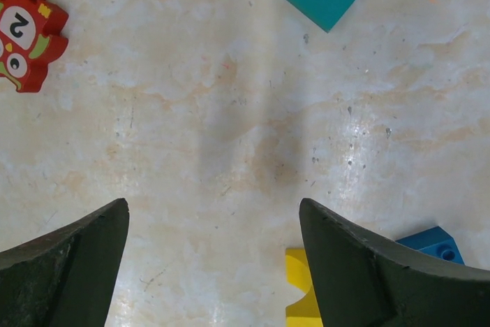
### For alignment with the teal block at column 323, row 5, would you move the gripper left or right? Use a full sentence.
Relative to the gripper, the teal block at column 323, row 5 is on the right.

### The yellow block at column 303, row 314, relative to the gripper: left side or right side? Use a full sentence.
From the hand's current position, the yellow block at column 303, row 314 is to the right.

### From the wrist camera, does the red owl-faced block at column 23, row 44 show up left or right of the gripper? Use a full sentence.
Measured against the claw, the red owl-faced block at column 23, row 44 lies left.

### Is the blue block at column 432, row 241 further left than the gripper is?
No.

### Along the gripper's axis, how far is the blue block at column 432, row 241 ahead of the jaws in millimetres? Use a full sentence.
Counting only the direction the gripper points, the blue block at column 432, row 241 is ahead of the jaw tips by 8 millimetres.

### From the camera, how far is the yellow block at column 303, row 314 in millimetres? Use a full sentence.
The yellow block at column 303, row 314 sits 165 millimetres from the camera.

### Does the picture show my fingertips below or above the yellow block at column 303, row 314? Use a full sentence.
The fingertips appear above the yellow block at column 303, row 314 in the picture.

